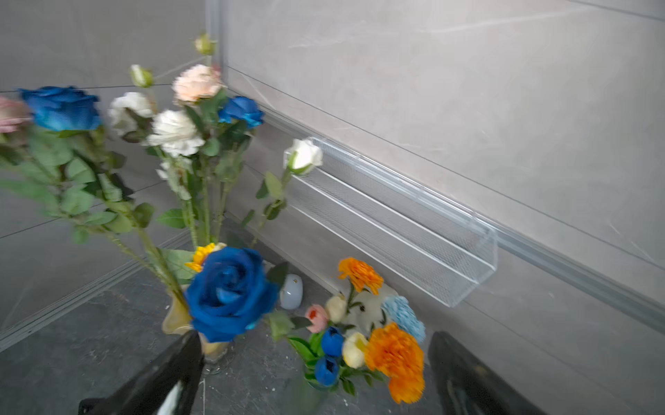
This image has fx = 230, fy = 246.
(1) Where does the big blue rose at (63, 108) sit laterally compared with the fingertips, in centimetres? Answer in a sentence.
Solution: Seen from the wrist camera, the big blue rose at (63, 108) is offset from the fingertips by 28.8 centimetres left.
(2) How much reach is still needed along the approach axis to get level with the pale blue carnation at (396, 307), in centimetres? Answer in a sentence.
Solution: In the pointing direction, the distance still to close between the jaws and the pale blue carnation at (396, 307) is 18.1 centimetres.
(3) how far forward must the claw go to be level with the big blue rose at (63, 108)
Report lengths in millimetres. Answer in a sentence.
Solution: Looking down the gripper's axis, the fingertips are behind the big blue rose at (63, 108) by 212 millimetres.
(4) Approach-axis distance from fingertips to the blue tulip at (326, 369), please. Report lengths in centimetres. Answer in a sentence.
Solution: Depth-wise, along the approach, the blue tulip at (326, 369) lies in front of the fingers by 12.2 centimetres.
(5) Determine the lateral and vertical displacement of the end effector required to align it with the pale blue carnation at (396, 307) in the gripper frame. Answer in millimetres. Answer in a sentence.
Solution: The sideways and vertical offset from the gripper's axis to the pale blue carnation at (396, 307) is 109 millimetres right and 185 millimetres down.
